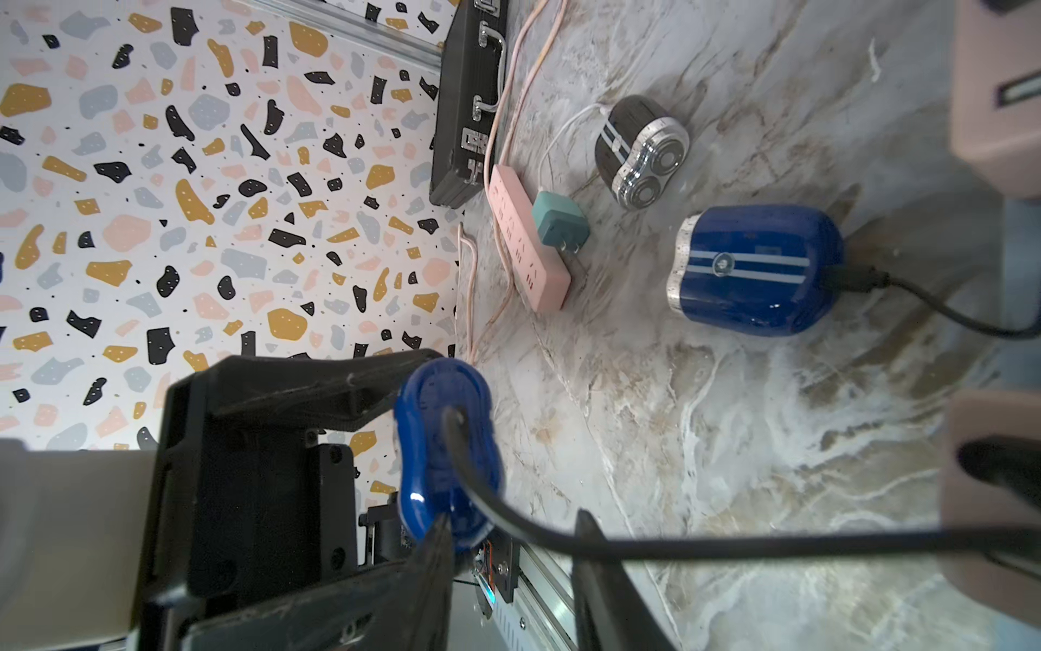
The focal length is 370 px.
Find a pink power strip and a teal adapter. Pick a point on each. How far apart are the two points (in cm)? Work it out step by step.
Pink power strip: at (540, 267), depth ≈ 34.0 cm
Teal adapter: at (561, 224), depth ≈ 31.1 cm
Gap in the image plane ≈ 3.4 cm
Depth gap = 34.0 - 31.1 = 2.9 cm
Straight-line distance = √(gap in the image plane² + depth gap²) = √(3.4² + 2.9²) = 4.5 cm
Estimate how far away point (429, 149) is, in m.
0.776
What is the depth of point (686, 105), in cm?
23.7
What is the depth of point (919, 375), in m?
0.131
